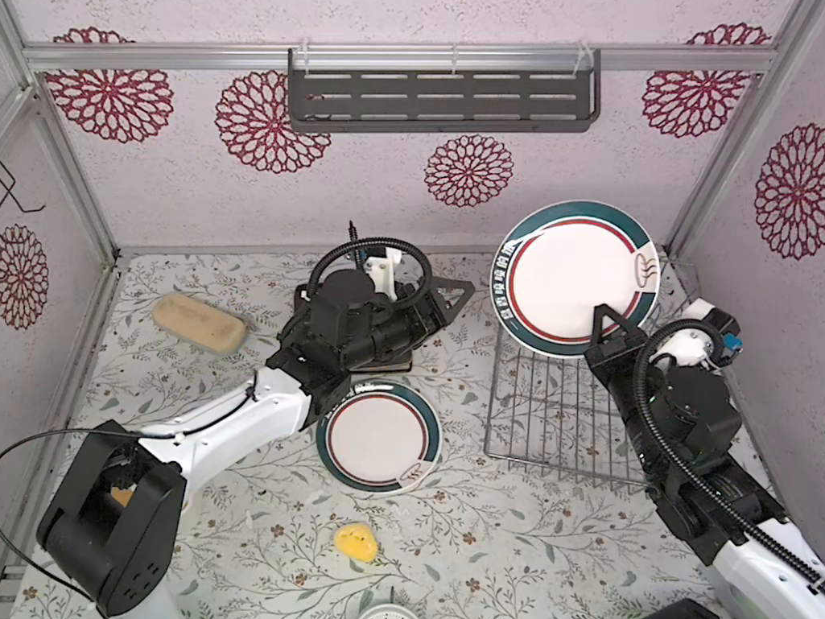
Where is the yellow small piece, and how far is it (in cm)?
(356, 542), 84.1 cm
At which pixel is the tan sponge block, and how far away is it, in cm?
(184, 317), 107.6 cm
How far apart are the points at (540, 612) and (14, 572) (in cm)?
74.3
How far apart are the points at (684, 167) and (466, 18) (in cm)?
52.8
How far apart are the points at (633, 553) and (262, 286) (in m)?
0.777
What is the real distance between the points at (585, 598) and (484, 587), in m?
0.139
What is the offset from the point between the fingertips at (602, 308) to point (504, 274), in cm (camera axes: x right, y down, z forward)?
-10.8, -4.4, 5.2
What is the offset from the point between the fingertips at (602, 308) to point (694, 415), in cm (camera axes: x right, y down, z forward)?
0.0, 9.4, -20.5
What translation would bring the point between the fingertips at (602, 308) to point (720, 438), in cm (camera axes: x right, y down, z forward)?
2.8, 11.5, -19.7
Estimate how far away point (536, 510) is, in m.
0.897
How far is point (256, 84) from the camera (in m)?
0.998
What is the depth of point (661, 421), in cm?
54.3
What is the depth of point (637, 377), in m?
0.558
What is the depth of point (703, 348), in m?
0.633
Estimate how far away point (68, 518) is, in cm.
47.7
